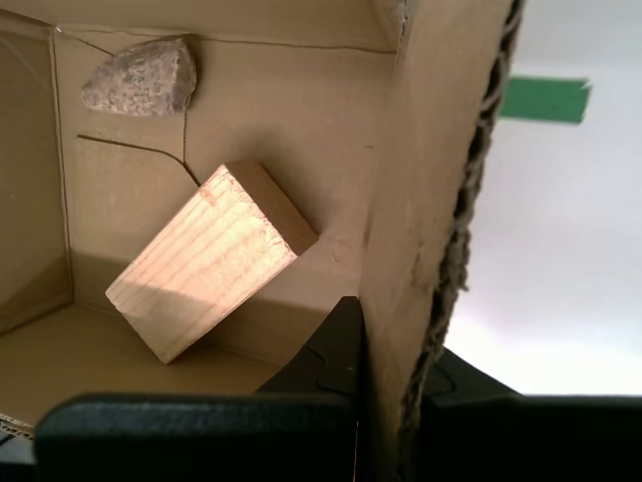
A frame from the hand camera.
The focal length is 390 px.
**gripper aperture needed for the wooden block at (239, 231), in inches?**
2.3

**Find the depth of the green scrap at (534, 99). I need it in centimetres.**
19.0

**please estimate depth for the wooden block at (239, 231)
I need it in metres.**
0.205

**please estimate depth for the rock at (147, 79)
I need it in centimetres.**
21.0

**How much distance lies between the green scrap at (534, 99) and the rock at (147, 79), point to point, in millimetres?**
200

